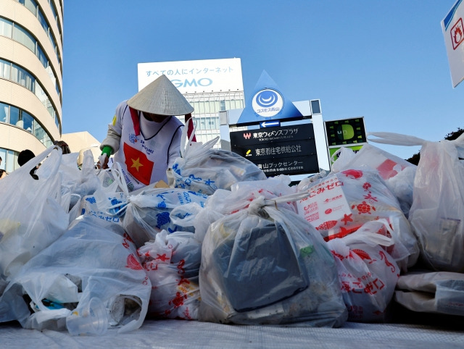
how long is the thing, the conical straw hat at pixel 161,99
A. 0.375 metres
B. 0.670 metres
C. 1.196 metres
A
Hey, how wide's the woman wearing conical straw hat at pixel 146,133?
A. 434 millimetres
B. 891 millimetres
A
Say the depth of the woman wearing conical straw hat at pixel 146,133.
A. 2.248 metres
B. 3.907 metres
B
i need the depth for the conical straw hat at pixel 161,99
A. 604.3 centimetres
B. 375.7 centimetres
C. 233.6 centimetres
B
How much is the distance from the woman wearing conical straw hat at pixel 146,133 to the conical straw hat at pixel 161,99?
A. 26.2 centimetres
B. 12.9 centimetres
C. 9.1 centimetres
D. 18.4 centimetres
A
